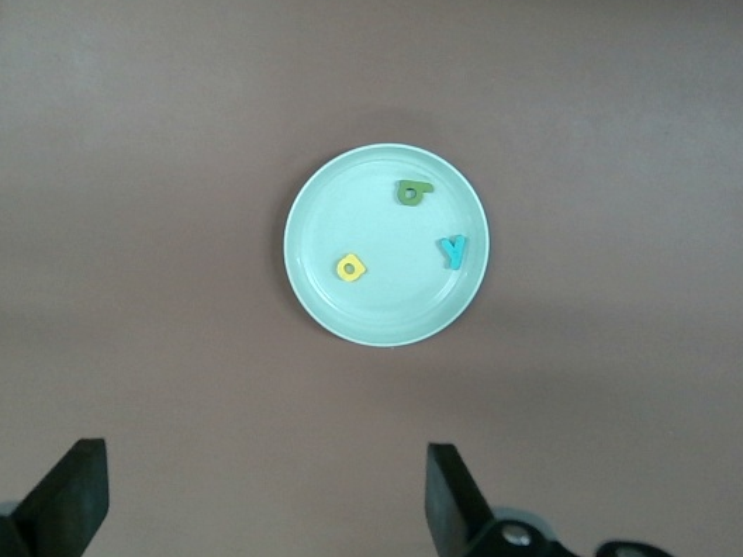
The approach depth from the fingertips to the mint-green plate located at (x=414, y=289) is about 38.8 centimeters.
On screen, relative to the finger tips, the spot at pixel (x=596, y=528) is lower.
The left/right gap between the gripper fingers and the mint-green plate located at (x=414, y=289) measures 12.3 centimeters right.
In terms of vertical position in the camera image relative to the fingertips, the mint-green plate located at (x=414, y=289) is further up.
